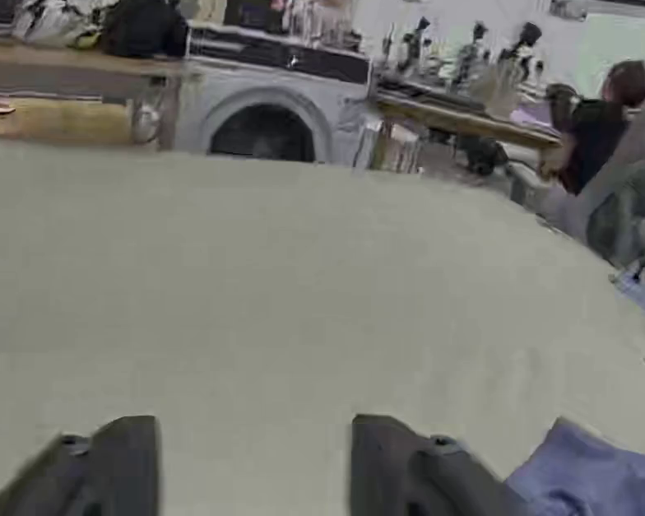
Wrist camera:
Question: What's the camera depth reading for the spot at 263,257, in inches?
Answer: ~25.2 inches.

Question: How do the spot at 438,412 and the spot at 327,72 compare, which is closer to the camera?
Answer: The spot at 438,412.

Question: Of the spot at 39,271 and the spot at 570,218, which has the smaller depth?
Answer: The spot at 39,271.

